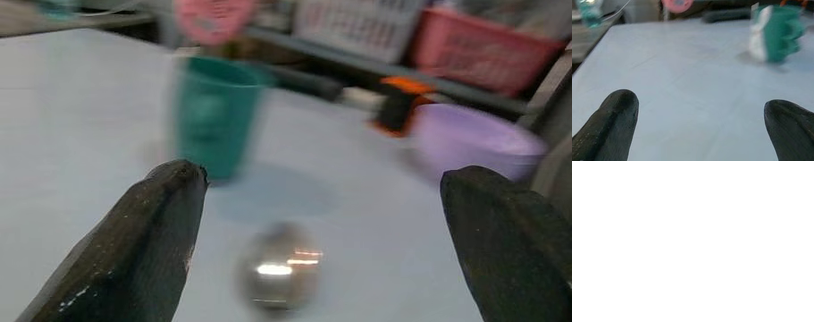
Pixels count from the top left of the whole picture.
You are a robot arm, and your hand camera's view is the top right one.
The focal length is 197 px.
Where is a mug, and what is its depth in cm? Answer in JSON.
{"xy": [776, 33], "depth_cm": 31.9}
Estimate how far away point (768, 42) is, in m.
0.33
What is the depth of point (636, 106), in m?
0.10
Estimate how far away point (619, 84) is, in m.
0.32
